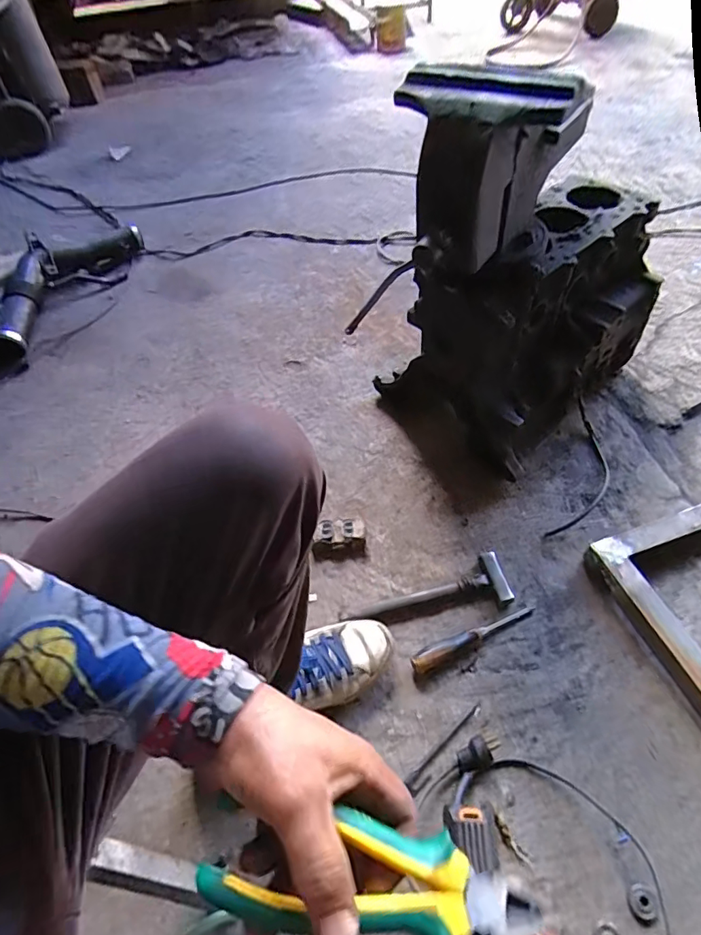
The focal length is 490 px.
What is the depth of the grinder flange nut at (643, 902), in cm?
52.7
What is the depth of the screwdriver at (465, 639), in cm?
70.8
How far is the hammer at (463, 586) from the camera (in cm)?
74.4
